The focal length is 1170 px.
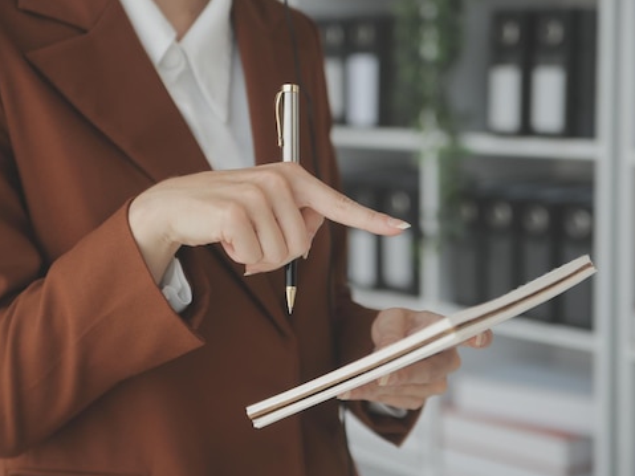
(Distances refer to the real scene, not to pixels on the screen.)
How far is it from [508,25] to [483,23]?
0.24 metres

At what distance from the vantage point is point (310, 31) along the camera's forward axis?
57.2 inches

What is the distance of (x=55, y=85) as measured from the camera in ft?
3.60

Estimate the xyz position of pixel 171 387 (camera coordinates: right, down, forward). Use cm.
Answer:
(-14, 14, 111)

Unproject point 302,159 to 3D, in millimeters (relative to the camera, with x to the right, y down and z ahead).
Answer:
(-17, -89, 1339)

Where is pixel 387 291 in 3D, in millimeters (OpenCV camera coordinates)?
(188, 142, 3143)

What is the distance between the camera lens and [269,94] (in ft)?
4.20

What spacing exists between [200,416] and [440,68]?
73.1 inches

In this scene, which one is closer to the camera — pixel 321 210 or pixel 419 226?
pixel 321 210

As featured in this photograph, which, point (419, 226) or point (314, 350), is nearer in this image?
point (314, 350)

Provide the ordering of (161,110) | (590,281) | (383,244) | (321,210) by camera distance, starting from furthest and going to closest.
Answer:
(383,244) → (590,281) → (161,110) → (321,210)

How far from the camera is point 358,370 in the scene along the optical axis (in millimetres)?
851

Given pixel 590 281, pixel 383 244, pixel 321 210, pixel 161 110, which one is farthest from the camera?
pixel 383 244

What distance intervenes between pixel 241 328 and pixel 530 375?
6.28 ft

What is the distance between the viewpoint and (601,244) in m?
2.56

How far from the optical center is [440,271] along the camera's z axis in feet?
9.76

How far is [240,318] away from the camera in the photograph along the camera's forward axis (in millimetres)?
1164

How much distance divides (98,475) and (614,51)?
1737 mm

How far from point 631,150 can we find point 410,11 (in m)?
0.68

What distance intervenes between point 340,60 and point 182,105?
1.96m

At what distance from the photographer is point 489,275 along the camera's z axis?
113 inches

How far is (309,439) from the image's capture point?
126cm

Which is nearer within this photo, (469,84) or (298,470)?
(298,470)
